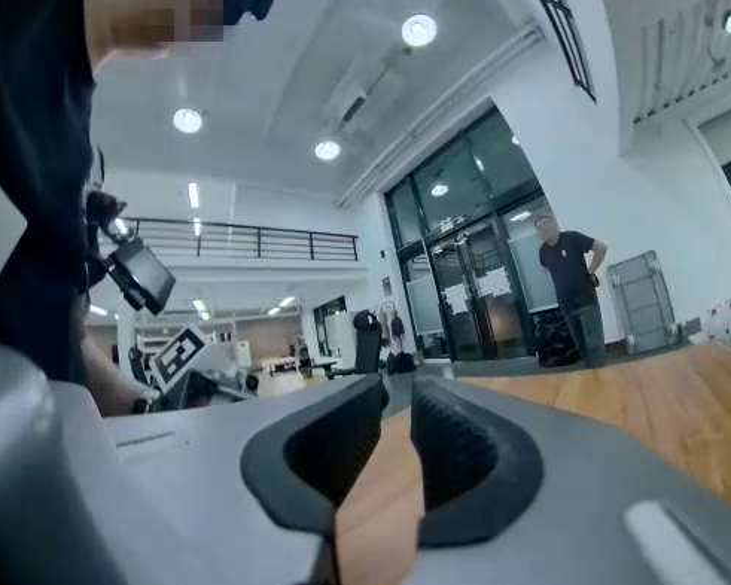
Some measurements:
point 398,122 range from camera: 11.6 feet
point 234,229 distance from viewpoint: 12.7 feet
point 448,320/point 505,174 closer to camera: Point 505,174
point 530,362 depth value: 8.5 feet
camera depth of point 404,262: 15.3 feet
